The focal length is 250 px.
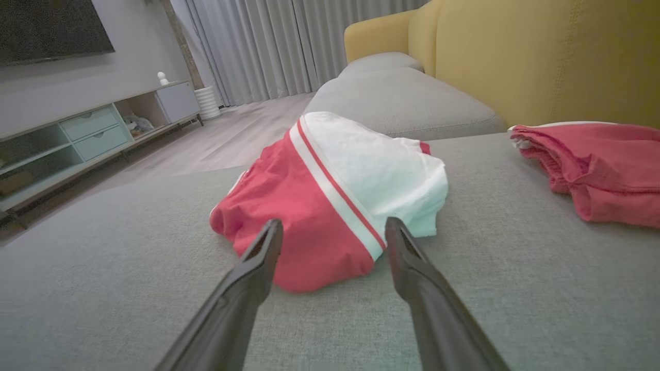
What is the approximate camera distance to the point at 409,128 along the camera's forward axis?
59.7 cm

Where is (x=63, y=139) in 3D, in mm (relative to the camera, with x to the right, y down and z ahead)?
(-1772, -441, 1613)

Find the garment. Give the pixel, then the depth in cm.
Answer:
(335,201), 18.5 cm

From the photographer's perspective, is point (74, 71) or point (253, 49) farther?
point (253, 49)

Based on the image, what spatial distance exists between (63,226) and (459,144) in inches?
24.97

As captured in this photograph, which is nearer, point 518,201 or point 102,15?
point 518,201

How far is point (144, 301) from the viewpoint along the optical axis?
21.8 cm

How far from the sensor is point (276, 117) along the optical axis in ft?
8.257

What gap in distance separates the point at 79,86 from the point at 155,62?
0.932 metres

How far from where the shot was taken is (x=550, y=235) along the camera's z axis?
196mm

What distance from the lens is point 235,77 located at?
353.7 centimetres

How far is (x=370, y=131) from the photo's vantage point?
23.2 centimetres

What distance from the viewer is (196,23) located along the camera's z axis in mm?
3242

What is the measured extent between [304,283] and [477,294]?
11.9 centimetres

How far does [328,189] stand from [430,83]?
89.5cm

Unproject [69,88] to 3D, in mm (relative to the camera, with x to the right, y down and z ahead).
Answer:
(-2044, -922, 1892)

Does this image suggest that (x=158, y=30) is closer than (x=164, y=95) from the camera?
No

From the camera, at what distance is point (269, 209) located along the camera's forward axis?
0.203m
